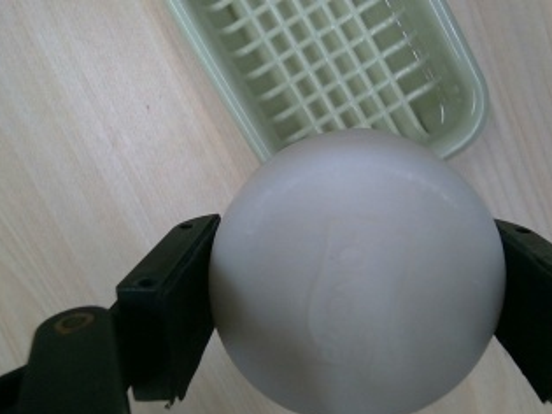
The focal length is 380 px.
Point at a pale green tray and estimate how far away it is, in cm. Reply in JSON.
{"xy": [325, 65], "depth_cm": 15.0}
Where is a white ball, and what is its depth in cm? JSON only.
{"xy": [358, 267], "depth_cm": 7.1}
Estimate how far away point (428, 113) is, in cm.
15.1
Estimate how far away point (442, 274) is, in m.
0.072
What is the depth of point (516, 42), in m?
0.162
